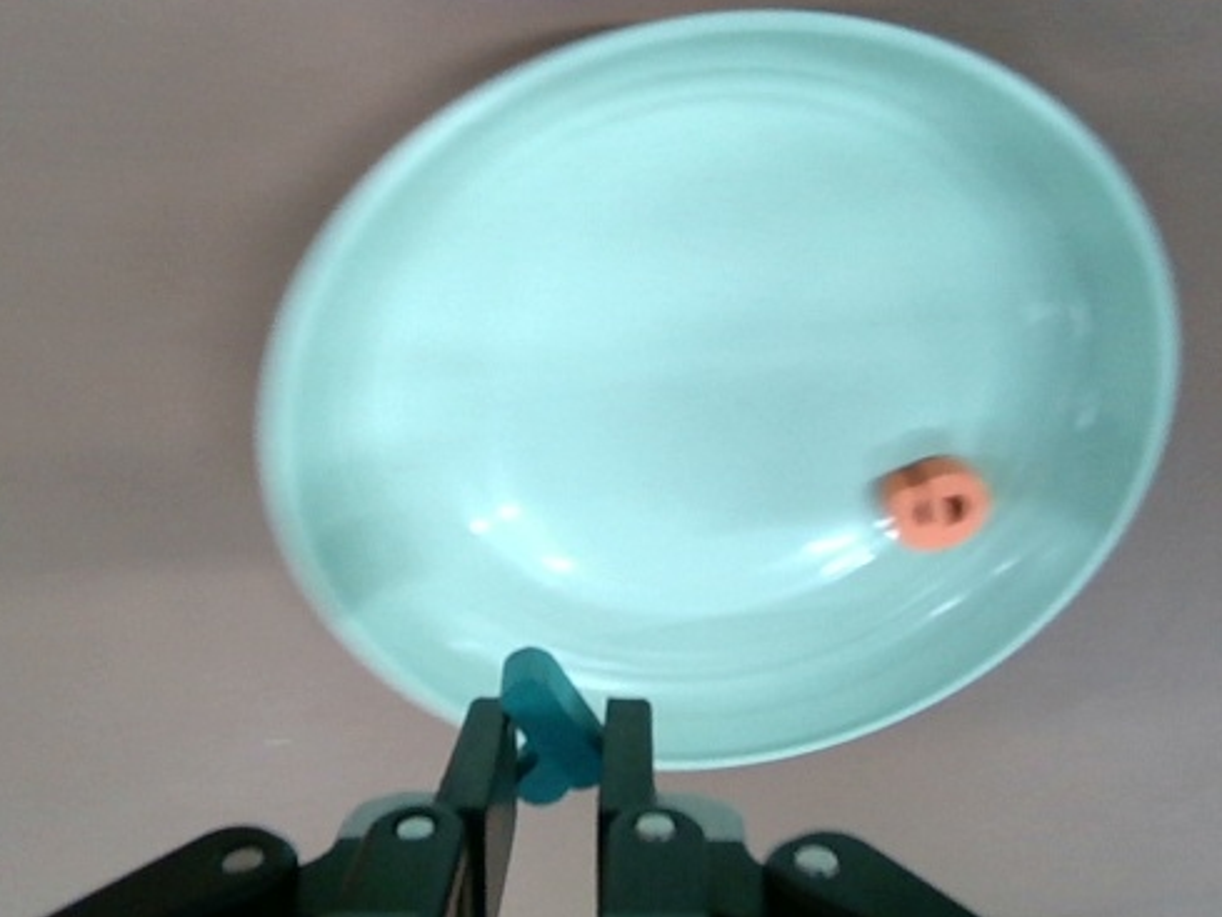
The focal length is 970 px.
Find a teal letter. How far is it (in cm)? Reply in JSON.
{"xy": [551, 718], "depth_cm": 15.1}
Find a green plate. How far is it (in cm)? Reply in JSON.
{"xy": [573, 303], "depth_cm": 21.2}
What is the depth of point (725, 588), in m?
0.261
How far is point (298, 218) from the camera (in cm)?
20.2
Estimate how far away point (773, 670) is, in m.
0.270
